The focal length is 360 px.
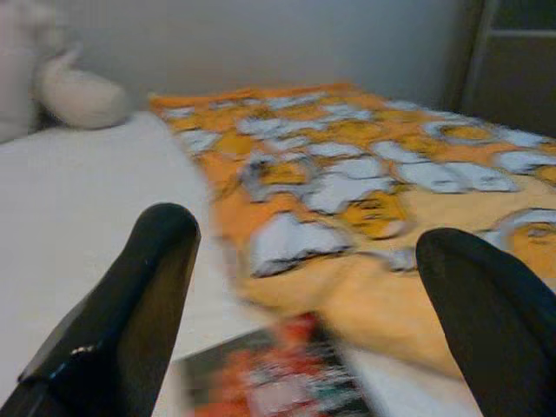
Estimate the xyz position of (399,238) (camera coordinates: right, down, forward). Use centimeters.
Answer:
(15.7, 3.7, 46.8)

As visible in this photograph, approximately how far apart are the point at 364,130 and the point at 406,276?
1.928 feet

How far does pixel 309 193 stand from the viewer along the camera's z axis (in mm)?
582

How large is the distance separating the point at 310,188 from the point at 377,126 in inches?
15.93

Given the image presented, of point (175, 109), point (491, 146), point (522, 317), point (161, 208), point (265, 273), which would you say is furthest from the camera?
point (175, 109)

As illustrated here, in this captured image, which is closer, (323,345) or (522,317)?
(522,317)

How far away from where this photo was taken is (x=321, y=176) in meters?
0.640

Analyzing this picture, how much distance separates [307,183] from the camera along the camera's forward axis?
612 mm

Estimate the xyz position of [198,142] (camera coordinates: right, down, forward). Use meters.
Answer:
(-0.184, -0.152, 0.801)

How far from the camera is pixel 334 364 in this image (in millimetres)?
308

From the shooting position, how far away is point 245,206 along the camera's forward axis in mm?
532

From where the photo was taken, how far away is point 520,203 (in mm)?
545

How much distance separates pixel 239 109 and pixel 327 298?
0.770 metres

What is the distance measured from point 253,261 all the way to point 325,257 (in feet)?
0.286

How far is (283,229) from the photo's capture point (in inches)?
18.89

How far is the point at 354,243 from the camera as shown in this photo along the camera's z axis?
0.455m

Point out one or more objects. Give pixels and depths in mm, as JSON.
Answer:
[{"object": "book", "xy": [278, 382], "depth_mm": 296}]

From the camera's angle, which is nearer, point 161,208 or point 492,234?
point 161,208
